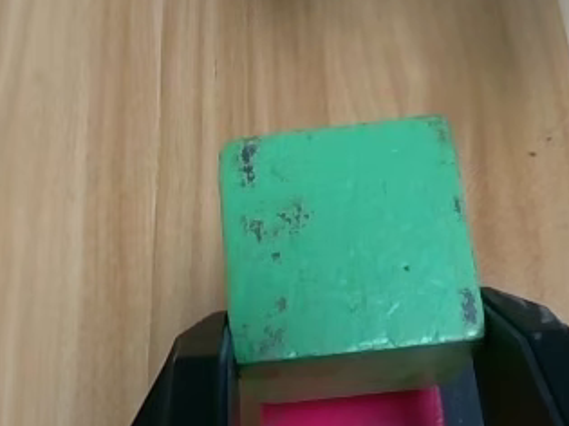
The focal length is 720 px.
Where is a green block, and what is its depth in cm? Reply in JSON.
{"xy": [354, 293], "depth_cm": 11.6}
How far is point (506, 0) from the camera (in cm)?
24.4
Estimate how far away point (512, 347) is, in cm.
10.6
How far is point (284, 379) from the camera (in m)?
0.126
